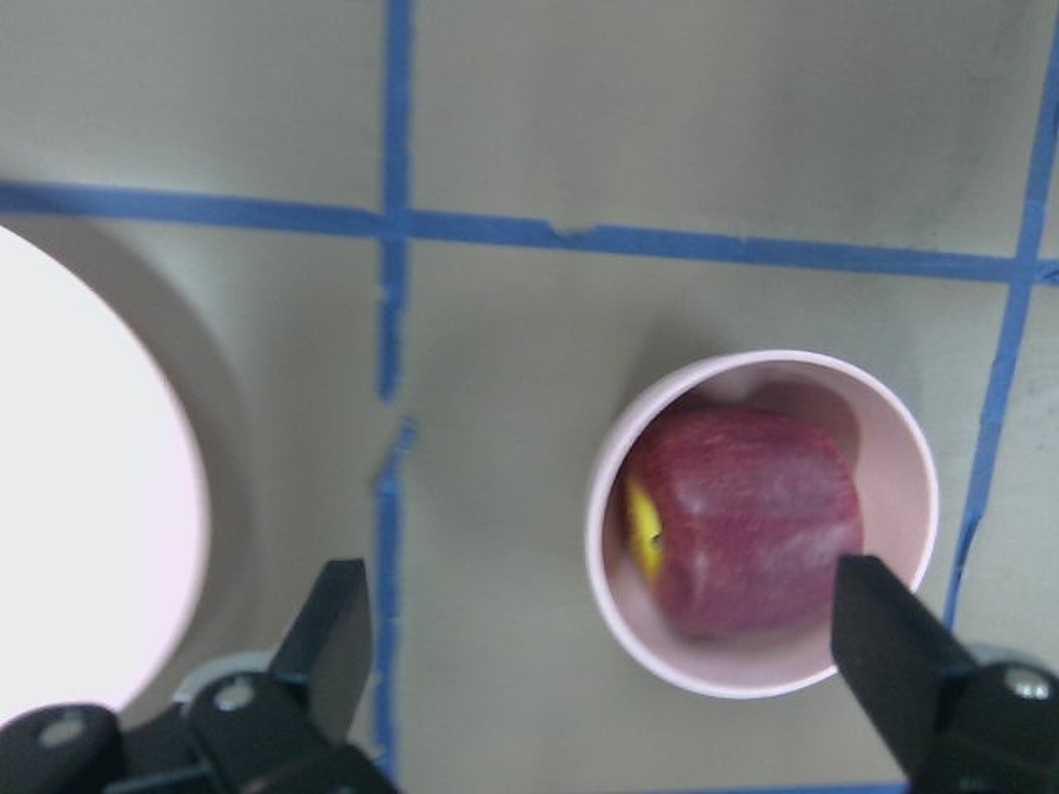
How much jaw opening does the apple near 740,495 require?
Answer:
75 millimeters
Which lies at a shorter distance from the camera: the apple near 740,495 or the small deep pink bowl near 814,387?
Answer:
the apple
